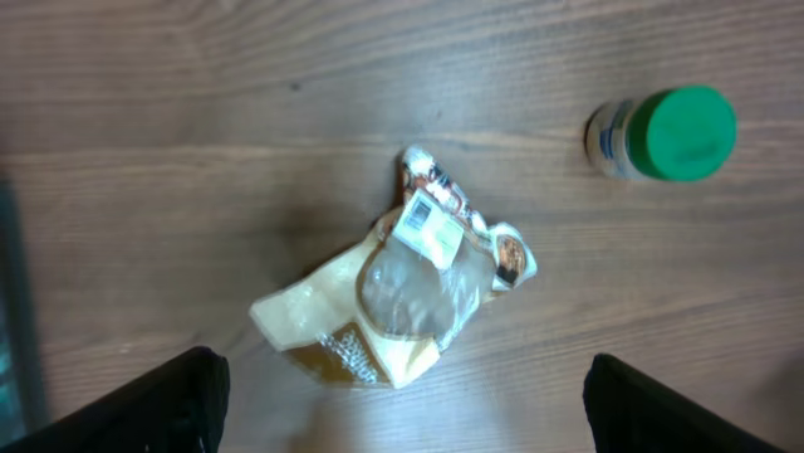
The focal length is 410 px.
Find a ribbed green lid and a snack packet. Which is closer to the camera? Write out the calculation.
Ribbed green lid: pixel (682, 126), depth ≈ 27.8 cm
Snack packet: pixel (364, 322), depth ≈ 31.6 cm
Compare the depths: 27.8 < 31.6
Answer: ribbed green lid
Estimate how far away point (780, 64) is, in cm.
36.2
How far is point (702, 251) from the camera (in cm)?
38.7
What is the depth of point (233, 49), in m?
0.33
